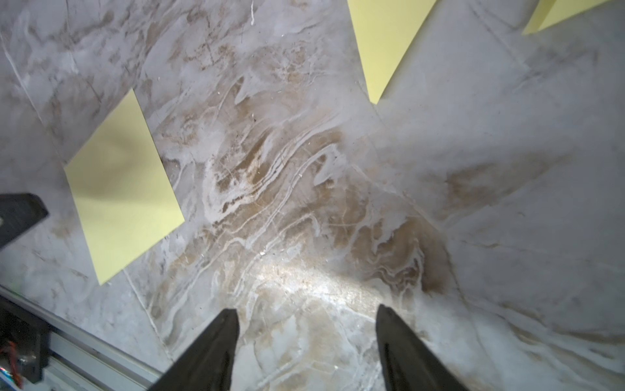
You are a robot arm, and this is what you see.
1. How much space is there between your fingertips and the yellow paper near column 124, row 198? Give it in cm. Use a full sentence.
The distance separating the yellow paper near column 124, row 198 from the fingertips is 24.1 centimetres.
